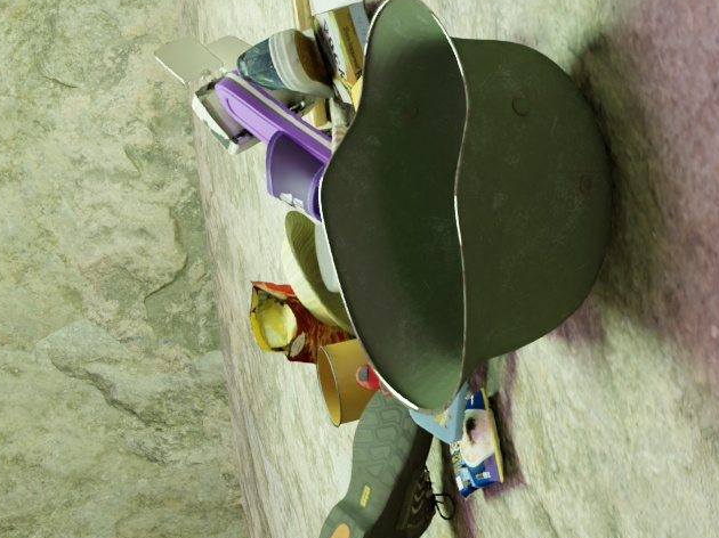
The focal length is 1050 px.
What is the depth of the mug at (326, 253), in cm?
129.1
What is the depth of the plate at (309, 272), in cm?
134.3
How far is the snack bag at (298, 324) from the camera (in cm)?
138.4
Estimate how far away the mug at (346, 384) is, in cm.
128.3
